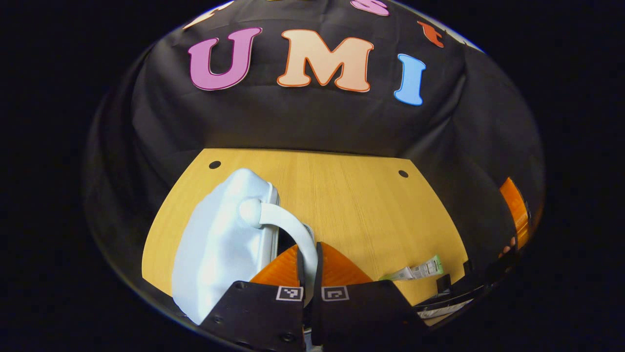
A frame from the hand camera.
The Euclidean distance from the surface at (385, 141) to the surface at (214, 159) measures 0.766m.
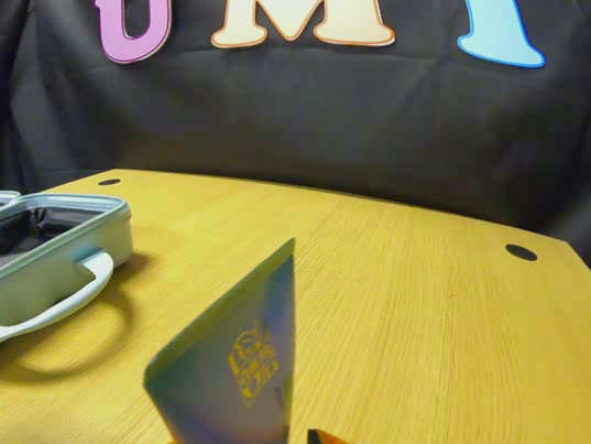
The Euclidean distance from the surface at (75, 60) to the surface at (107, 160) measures 0.376m.
